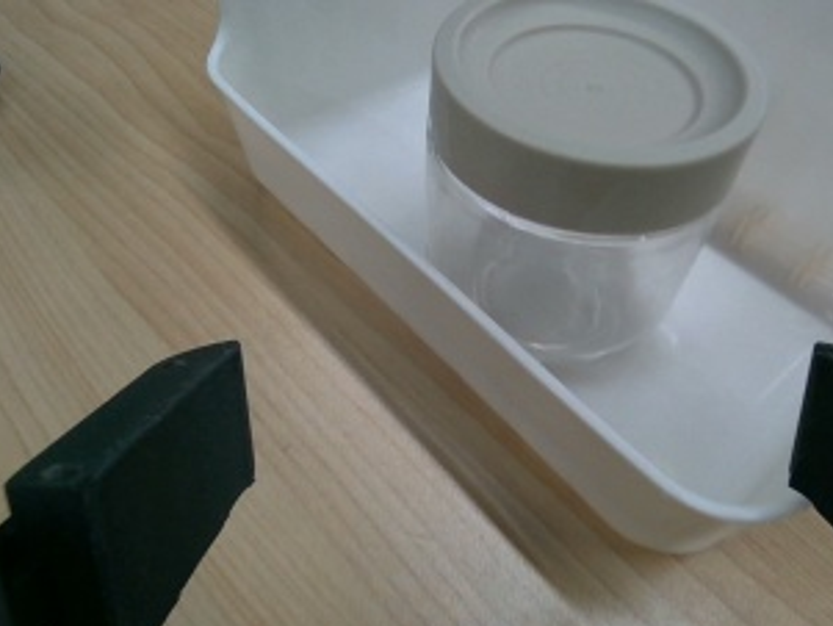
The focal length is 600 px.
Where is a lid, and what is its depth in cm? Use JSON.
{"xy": [599, 95], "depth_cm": 14.5}
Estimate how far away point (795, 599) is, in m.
0.159
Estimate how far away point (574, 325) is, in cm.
17.6
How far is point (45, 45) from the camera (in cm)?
29.5
